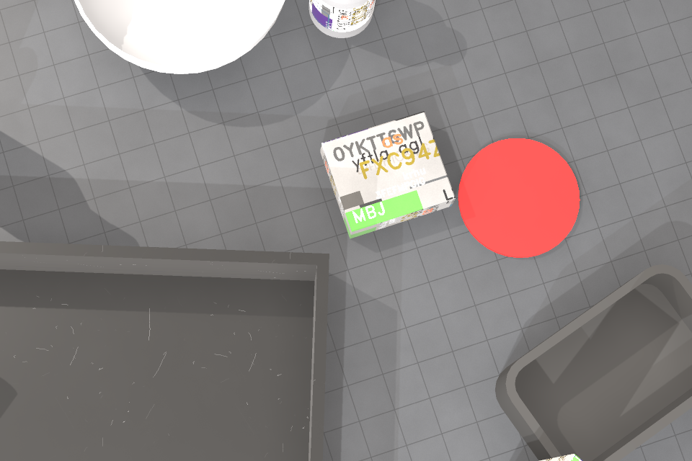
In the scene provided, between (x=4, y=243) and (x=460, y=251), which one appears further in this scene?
(x=460, y=251)

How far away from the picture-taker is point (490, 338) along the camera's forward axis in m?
1.095

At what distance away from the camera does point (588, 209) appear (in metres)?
1.120

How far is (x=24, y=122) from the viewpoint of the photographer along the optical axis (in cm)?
111.2

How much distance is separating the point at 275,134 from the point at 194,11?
0.397 ft

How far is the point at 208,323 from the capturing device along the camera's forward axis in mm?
1084

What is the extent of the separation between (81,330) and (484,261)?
1.045ft

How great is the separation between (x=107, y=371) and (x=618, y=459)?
39.0cm

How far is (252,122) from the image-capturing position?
3.676 feet

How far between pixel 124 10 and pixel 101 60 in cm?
4.4

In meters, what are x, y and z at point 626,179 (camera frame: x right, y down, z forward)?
(0.224, -0.041, 1.126)

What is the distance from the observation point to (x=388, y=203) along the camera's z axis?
1.083 meters

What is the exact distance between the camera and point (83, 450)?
1.061 meters

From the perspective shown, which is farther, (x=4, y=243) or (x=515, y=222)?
(x=515, y=222)

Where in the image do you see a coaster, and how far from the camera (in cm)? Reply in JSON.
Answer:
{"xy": [518, 197], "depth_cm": 111.5}

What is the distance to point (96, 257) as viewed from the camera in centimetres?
102.1

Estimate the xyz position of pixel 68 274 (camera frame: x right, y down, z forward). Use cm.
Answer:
(-21.4, 3.4, 108.7)
